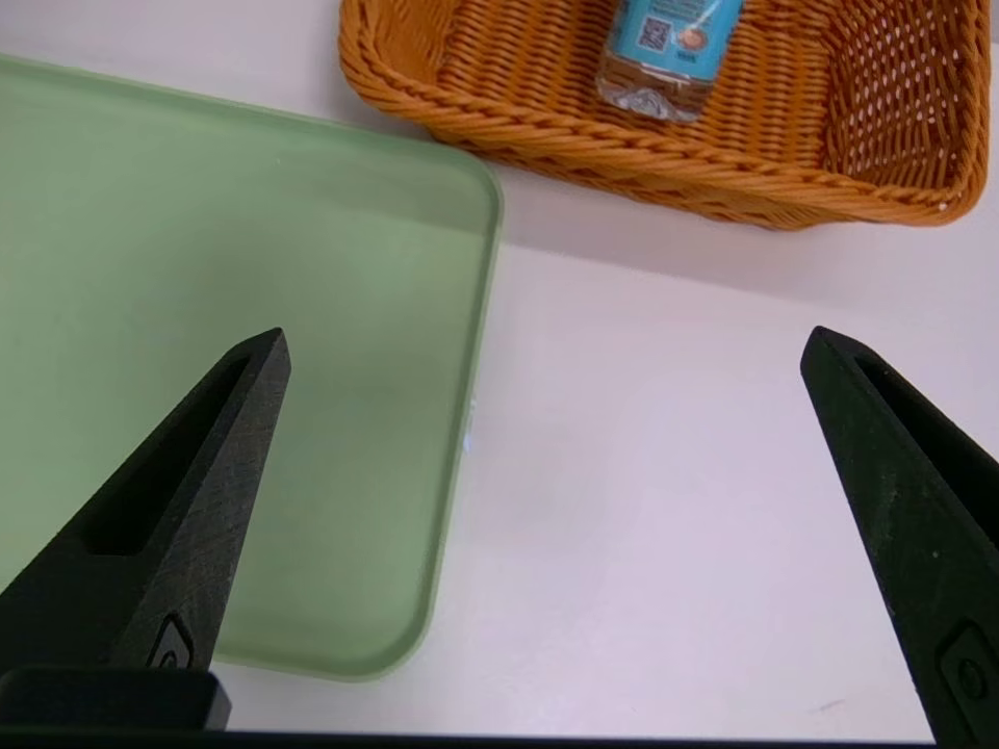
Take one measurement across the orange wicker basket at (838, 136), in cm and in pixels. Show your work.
Real size ≈ 26.7 cm
Edge pixels: (394, 114), (988, 114)
Size in pixels = 988 - 394 = 594 px
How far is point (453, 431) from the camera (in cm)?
33.5
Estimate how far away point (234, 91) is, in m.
0.368
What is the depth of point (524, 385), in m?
0.347
